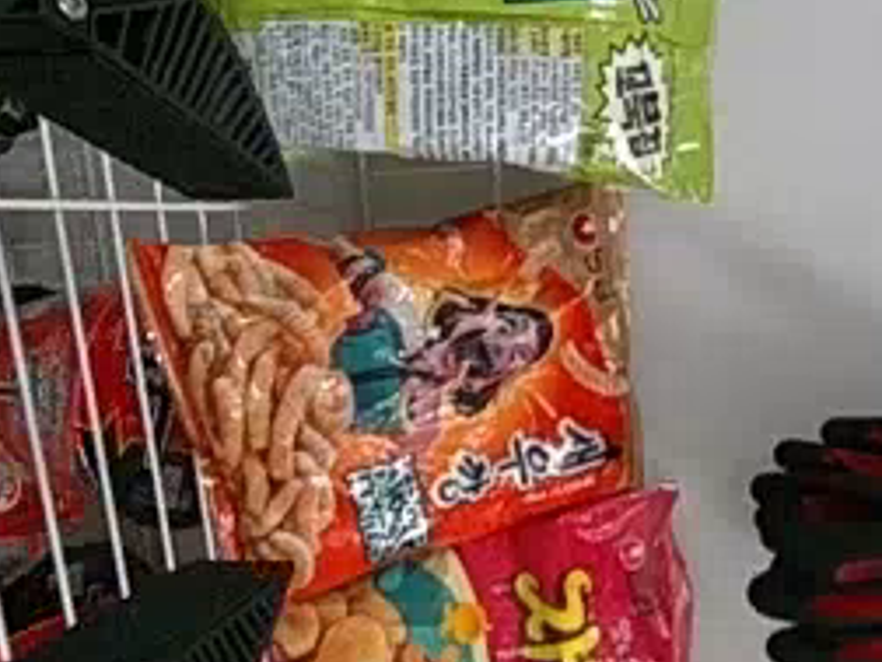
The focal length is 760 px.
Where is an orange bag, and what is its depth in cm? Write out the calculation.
Position in the image: (400, 359)
Edge pixels: (186, 423), (624, 368)
Size in pixels = sqrt((624 - 186)**2 + (423 - 368)**2) = 441 px
Actual size ~ 20.0 cm
Depth = focal length * actual size / size in pixels = 760 * 20.0 / 441 = 34.5 cm
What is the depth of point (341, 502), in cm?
33.3
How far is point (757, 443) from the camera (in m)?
0.41
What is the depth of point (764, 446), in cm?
40.7
